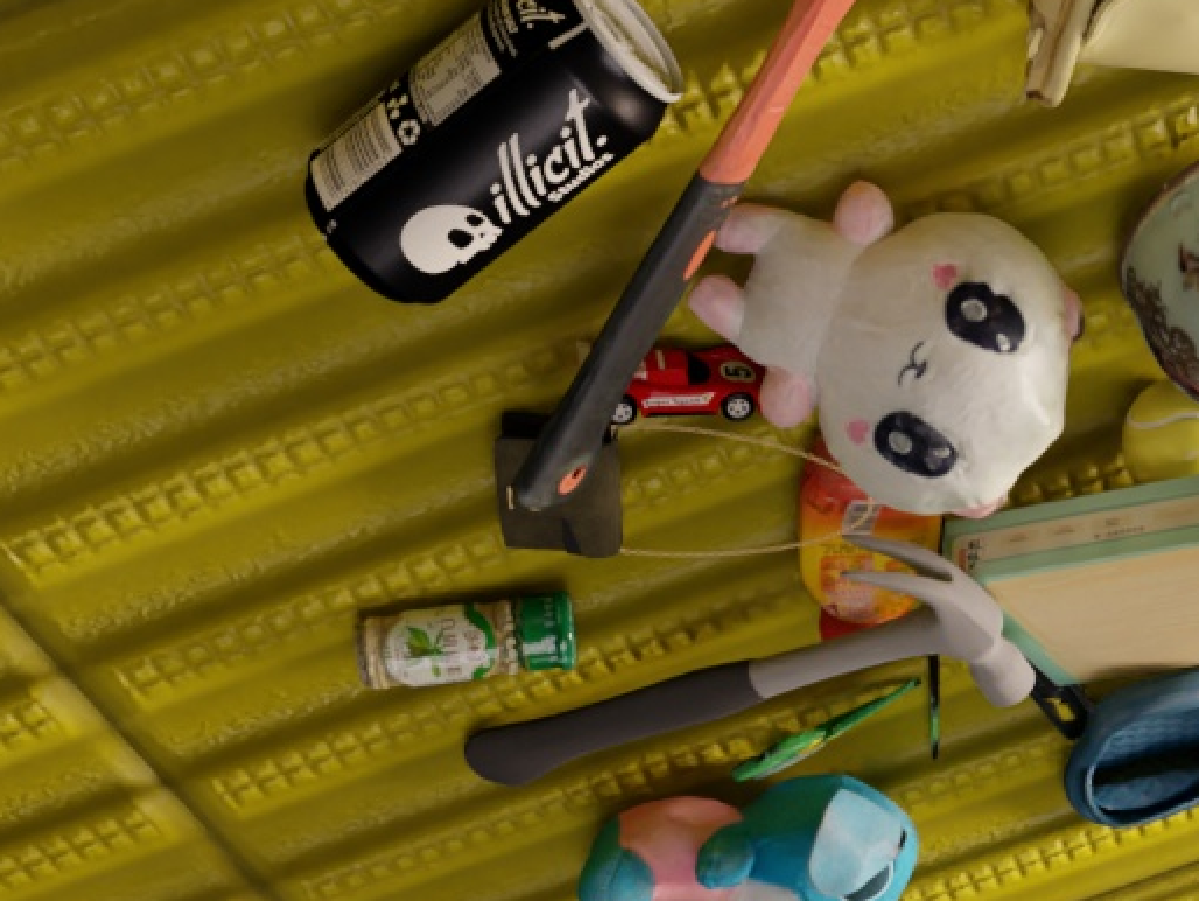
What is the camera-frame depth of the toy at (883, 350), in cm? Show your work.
Opposite edges: (687, 307), (1081, 307)
True span across the line of sight ≈ 17.9 cm
Span in pixels = 1081 - 687 = 394 px
Focal length ≈ 2140 px
Distance from the camera = focal length * true span / span in pixels = 2140 * 17.9 / 394 = 97.2 cm
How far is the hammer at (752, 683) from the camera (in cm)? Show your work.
Opposite edges: (464, 744), (1025, 654)
True span across the line of sight ≈ 29.4 cm
Span in pixels = sqrt((1025 - 464)^2 + (744 - 654)^2) = 568 px
Distance from the camera = focal length * true span / span in pixels = 2140 * 29.4 / 568 = 110.8 cm
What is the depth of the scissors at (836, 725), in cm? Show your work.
Opposite edges: (733, 780), (918, 686)
True span across the line of sight ≈ 11.4 cm
Span in pixels = sqrt((918 - 733)^2 + (780 - 686)^2) = 208 px
Distance from the camera = focal length * true span / span in pixels = 2140 * 11.4 / 208 = 117.3 cm
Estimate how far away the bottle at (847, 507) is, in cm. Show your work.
Opposite edges: (821, 446), (821, 635)
True span across the line of sight ≈ 9.6 cm
Span in pixels = 635 - 446 = 189 px
Distance from the camera = focal length * true span / span in pixels = 2140 * 9.6 / 189 = 108.7 cm
